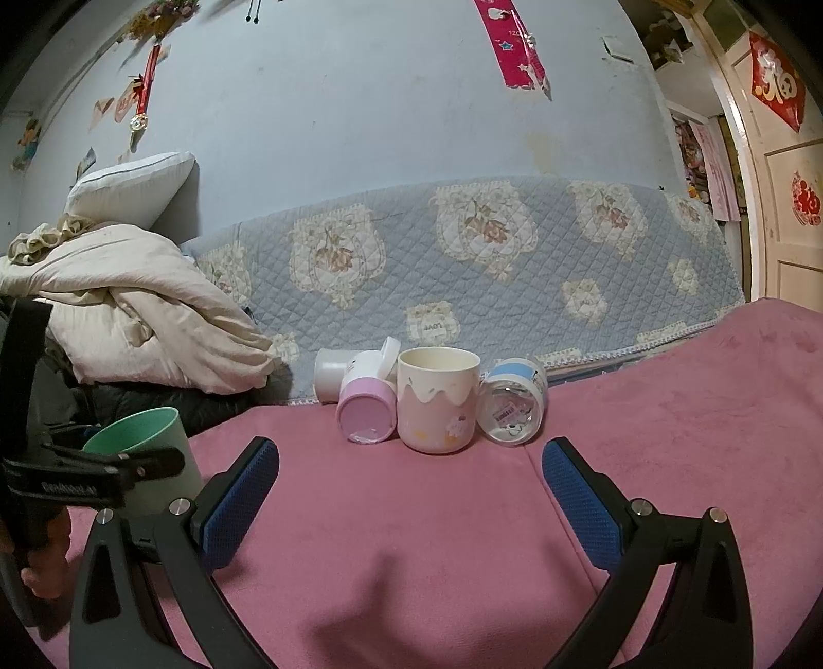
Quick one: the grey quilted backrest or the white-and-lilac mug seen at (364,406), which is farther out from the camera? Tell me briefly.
The grey quilted backrest is farther.
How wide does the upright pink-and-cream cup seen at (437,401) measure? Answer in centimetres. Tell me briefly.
I'd say 7.6 cm.
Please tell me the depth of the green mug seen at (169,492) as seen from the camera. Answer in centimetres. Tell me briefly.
Roughly 14.1 cm.
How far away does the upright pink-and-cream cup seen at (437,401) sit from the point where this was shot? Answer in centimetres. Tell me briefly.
Maybe 28.5 cm.
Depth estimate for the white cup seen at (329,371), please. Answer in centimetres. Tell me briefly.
The white cup seen at (329,371) sits about 41.7 cm away.
